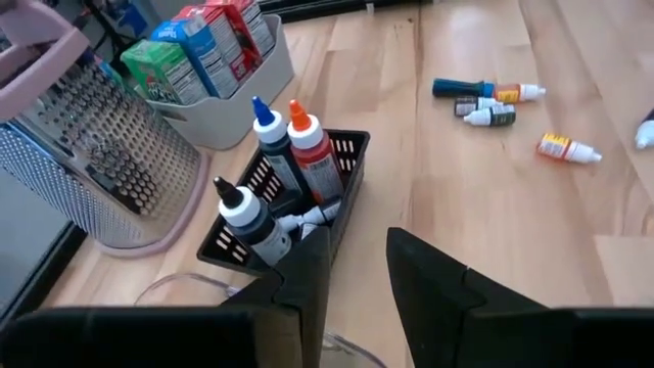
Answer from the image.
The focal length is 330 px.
> I'm trying to aim at the basket at (223,251) — tell me the sideways and up/down shift. Tell me briefly.
About 11 cm to the left and 10 cm down.
> Tell me whether the jaws would still fall short of the basket at (223,251) once pushed 7.4 cm along their axis. Yes or no?
Yes
